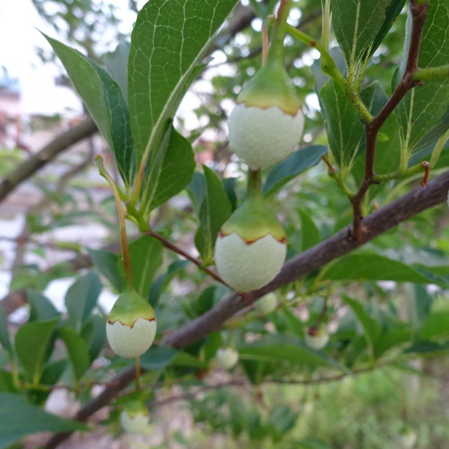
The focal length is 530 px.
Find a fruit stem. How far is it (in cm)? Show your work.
Location: (121, 222)
Opposite edges: (100, 154), (133, 286)
Size in pixels = sqrt((133 - 100)^2 + (286 - 154)^2) = 136 px
True size ≈ 2.1 cm
Depth = focal length * true size / size in pixels = 530 * 2.1 / 136 = 8.2 cm
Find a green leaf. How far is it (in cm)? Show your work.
Location: (101, 103)
Opposite edges: (42, 33), (131, 183)
Size in pixels = sqrt((131 - 42)^2 + (183 - 33)^2) = 174 px
True size ≈ 3.0 cm
Depth = focal length * true size / size in pixels = 530 * 3.0 / 174 = 9.1 cm
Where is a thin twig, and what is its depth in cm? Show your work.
Location: (184, 254)
Opposite edges: (147, 231), (226, 283)
Size in pixels = sqrt((226 - 147)^2 + (283 - 231)^2) = 95 px
True size ≈ 1.8 cm
Depth = focal length * true size / size in pixels = 530 * 1.8 / 95 = 10.0 cm
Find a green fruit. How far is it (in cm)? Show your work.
Location: (265, 117)
Opposite edges: (256, 168), (278, 59)
Size in pixels = sqrt((278 - 256)^2 + (168 - 59)^2) = 111 px
True size ≈ 1.5 cm
Depth = focal length * true size / size in pixels = 530 * 1.5 / 111 = 7.2 cm
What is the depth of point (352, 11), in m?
0.073
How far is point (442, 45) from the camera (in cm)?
7.3
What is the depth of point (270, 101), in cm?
6.9
